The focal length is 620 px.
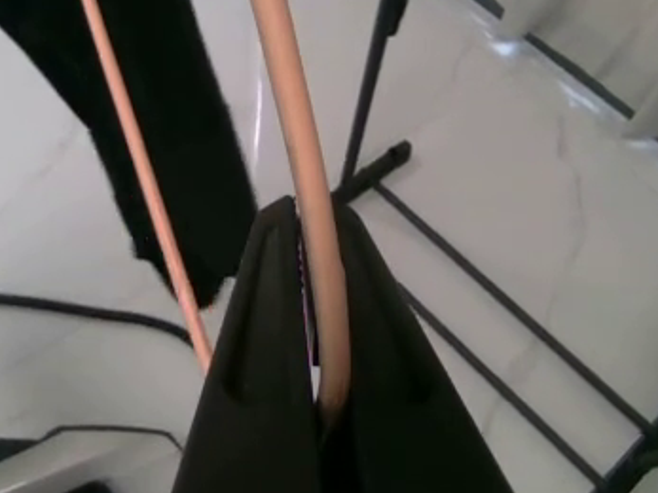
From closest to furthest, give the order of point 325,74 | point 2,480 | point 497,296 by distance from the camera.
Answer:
point 2,480 < point 497,296 < point 325,74

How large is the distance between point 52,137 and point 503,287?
100.9 cm

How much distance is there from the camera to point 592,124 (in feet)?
4.977

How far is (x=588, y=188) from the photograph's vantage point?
142.7 centimetres

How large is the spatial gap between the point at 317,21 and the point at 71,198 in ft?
2.564

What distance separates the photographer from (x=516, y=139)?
1468 millimetres

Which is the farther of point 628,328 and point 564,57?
point 564,57

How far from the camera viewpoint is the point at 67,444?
777 mm

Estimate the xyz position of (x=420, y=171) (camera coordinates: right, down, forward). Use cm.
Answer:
(19.4, -16.8, 138.8)

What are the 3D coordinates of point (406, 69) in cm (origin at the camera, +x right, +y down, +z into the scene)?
(18.5, -43.9, 153.3)

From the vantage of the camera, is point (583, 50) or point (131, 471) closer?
point (131, 471)

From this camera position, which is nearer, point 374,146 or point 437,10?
point 374,146

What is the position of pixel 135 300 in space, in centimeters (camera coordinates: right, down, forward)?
(-37.4, 10.3, 114.7)

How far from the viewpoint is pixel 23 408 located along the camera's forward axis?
3.324 feet

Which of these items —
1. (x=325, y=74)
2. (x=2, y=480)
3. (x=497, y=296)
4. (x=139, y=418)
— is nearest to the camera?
(x=2, y=480)

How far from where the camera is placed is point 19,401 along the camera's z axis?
1019 mm

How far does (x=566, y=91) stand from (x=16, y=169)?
129.7 cm

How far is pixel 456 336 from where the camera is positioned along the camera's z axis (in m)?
1.212

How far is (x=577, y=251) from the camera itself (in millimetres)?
1343

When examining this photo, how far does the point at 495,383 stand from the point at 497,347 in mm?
72

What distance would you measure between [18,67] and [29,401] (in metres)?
0.803

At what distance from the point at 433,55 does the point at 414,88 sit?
0.125 metres

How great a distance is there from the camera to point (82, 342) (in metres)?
1.090
